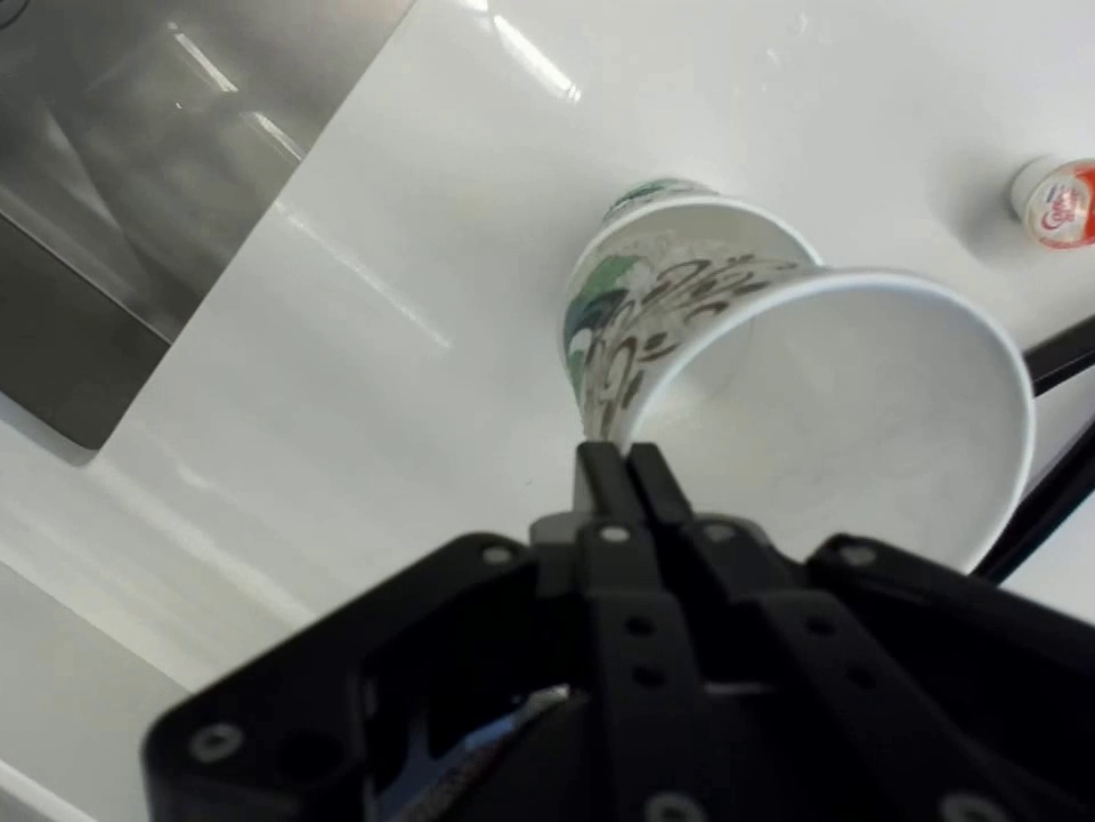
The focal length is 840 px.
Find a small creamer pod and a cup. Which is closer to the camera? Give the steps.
Small creamer pod: at (1073, 202), depth ~ 31.9 cm
Cup: at (844, 412), depth ~ 23.3 cm
Comparison: 23.3 < 31.9
Closer to the camera: cup
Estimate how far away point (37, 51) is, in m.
0.555
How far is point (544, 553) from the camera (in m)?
0.132
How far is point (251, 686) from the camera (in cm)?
9.4
